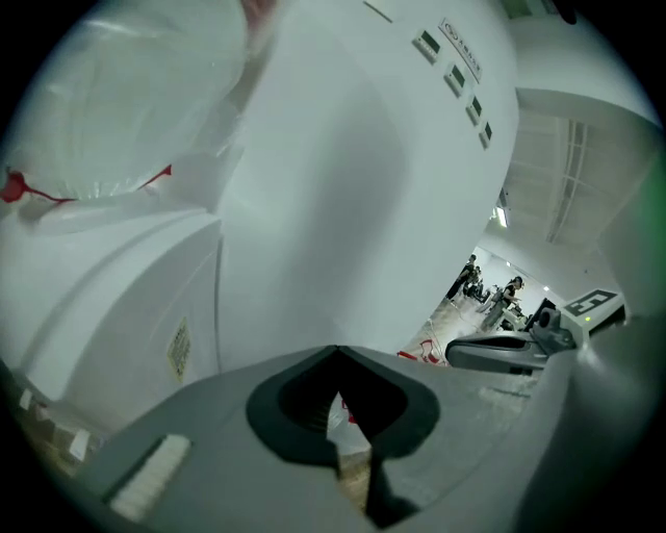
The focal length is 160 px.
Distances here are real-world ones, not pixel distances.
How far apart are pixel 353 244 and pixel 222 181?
28.2 cm

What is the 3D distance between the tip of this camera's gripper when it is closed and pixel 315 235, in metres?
0.24

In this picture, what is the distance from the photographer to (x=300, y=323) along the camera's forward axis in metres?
0.41

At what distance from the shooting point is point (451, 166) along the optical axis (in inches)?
13.79

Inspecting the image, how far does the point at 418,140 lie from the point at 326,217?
0.29 metres

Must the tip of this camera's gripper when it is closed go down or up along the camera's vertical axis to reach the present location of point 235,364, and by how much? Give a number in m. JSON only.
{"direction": "down", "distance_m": 0.258}

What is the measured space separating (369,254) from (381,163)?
21.0 cm

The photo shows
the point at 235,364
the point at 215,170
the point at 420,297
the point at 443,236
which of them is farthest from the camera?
the point at 420,297

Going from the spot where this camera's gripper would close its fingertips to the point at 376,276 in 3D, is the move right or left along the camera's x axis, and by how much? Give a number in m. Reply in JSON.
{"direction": "right", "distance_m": 0.107}

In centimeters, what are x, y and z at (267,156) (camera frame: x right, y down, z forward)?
(-10.8, -17.7, 21.1)

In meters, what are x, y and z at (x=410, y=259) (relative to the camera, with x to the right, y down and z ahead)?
(0.234, -0.021, 0.462)

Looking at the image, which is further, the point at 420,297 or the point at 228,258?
the point at 420,297

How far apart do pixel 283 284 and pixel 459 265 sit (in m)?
0.78

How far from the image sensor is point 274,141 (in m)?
0.20

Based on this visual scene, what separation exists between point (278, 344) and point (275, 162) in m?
0.45

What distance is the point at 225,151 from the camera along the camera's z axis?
18.0cm

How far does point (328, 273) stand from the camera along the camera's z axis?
1.206 feet

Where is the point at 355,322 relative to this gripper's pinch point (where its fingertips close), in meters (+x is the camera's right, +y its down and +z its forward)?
(0.058, 0.132, 0.394)

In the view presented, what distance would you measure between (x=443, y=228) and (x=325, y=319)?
484 millimetres

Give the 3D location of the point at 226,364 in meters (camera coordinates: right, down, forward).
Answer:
(-0.340, 0.307, 0.384)

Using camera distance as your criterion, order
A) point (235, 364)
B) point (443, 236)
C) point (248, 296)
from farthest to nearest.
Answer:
point (443, 236) → point (235, 364) → point (248, 296)

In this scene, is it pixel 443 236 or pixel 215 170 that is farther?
pixel 443 236

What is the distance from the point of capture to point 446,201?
1.342ft

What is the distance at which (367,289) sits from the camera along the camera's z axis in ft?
1.47

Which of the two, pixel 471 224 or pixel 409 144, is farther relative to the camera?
pixel 471 224

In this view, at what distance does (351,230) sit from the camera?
1.100 ft

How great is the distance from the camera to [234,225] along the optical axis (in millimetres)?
241
